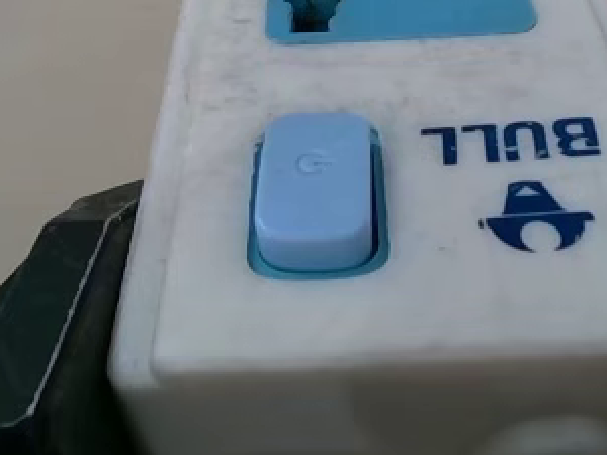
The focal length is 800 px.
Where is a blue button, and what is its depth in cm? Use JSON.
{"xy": [312, 189], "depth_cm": 7.2}
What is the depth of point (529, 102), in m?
0.084
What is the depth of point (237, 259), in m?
0.070
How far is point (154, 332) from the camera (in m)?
0.065
